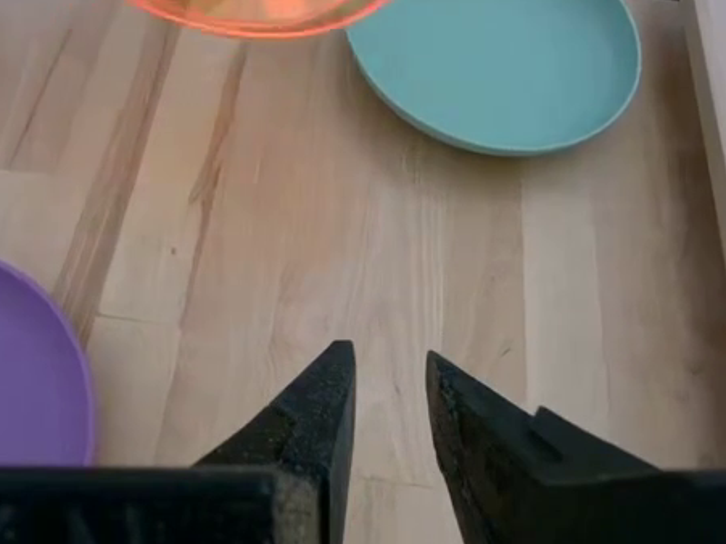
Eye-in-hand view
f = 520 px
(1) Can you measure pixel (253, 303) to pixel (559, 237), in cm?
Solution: 18.8 cm.
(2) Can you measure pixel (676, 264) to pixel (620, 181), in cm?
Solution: 6.2 cm.
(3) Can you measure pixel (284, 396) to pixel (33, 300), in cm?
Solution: 22.3 cm.
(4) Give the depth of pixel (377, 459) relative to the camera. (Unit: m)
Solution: 0.261 m.
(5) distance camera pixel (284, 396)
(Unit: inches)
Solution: 3.1 in.
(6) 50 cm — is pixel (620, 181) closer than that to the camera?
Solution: Yes.
